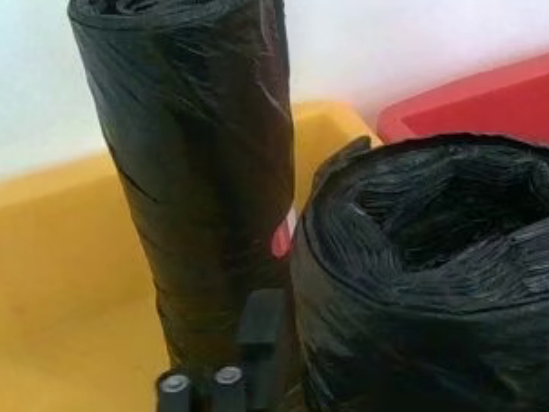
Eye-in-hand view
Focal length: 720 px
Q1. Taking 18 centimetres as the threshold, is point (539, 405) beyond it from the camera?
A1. No

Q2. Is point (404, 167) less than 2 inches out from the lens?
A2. No

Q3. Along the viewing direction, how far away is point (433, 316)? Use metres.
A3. 0.101 metres

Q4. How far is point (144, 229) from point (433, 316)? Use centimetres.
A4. 11.8 centimetres

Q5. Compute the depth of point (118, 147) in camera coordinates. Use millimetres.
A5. 187 millimetres

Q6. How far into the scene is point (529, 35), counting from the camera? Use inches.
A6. 13.2 inches

